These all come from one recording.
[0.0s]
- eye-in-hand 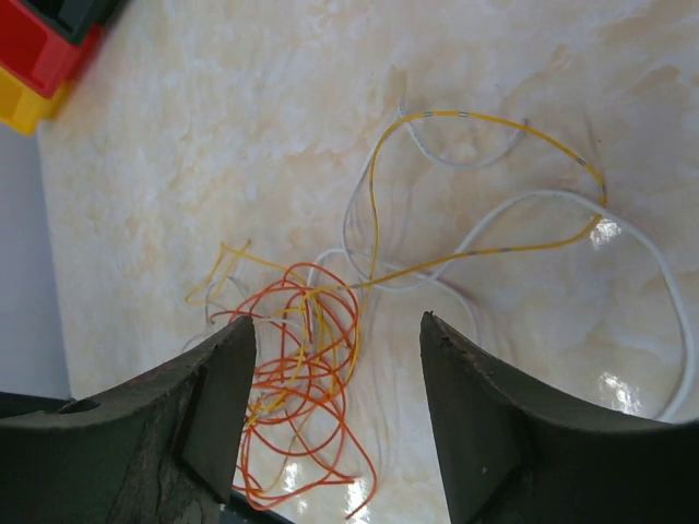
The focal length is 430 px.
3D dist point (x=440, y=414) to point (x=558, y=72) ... 0.138 m.
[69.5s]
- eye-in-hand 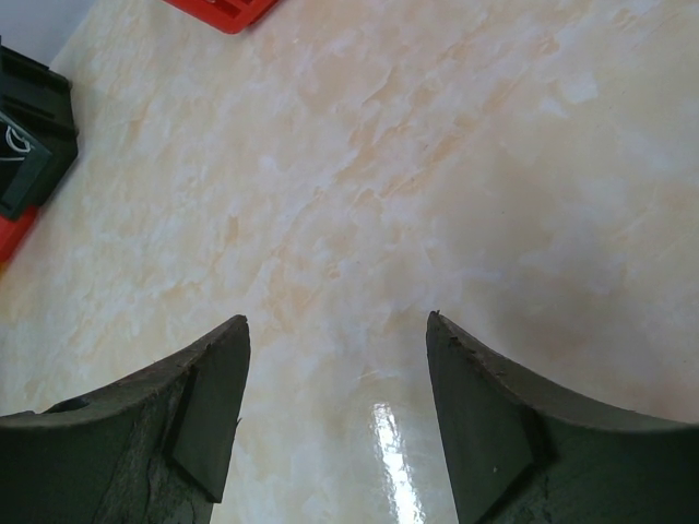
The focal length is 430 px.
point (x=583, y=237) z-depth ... 0.167 m.
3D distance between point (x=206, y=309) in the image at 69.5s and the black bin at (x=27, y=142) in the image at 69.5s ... 0.333 m.
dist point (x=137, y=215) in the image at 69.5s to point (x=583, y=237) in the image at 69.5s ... 0.359 m.
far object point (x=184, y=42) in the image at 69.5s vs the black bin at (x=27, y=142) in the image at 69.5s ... The black bin at (x=27, y=142) in the image at 69.5s.
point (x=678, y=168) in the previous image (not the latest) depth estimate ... 0.144 m.
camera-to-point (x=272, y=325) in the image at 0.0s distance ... 0.305 m.
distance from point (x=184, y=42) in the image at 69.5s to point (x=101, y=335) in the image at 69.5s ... 0.279 m.
